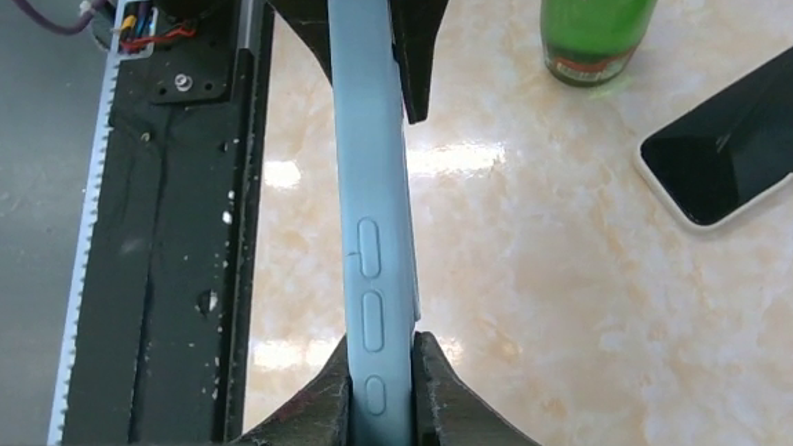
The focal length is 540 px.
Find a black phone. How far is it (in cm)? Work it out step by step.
Location: (781, 120)
Edges: (728, 87), (785, 180)
Size in the image = sqrt((785 - 728)^2 + (180 - 87)^2) = 109 px
Actual size: about 7.1 cm
Distance from the camera = focal length * actual size / size in the image = 540 * 7.1 / 109 = 35.2 cm
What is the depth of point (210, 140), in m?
0.424
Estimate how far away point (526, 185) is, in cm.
37.4
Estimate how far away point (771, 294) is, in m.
0.331
